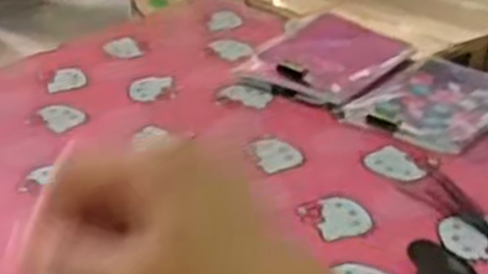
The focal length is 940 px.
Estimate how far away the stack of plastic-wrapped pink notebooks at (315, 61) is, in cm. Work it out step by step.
Edge pixels: (238, 76), (413, 51)
True size ≈ 25.1 cm
Size in the image = √((413 - 238)² + (76 - 51)²) = 177 px
Distance = focal length × true size / size in the image = 940 × 25.1 / 177 = 133.3 cm
